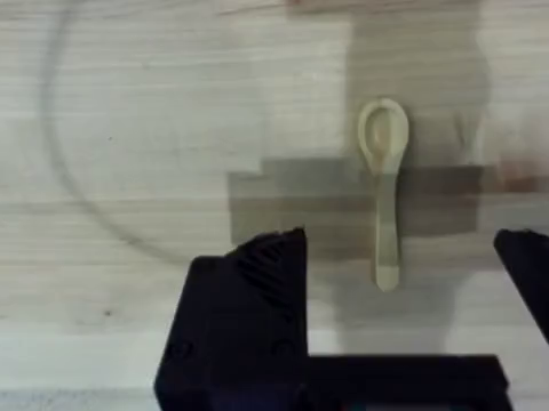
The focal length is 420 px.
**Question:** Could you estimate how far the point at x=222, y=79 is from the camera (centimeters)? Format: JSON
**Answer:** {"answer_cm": 21}

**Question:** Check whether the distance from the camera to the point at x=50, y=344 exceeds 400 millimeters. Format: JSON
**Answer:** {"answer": false}

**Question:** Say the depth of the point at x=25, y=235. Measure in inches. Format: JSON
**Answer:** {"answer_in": 10}

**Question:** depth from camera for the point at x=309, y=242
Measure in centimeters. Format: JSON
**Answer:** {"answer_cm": 24}

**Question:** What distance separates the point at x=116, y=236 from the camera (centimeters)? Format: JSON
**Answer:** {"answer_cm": 25}

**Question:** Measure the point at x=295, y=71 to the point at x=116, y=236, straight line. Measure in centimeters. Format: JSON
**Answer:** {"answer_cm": 14}

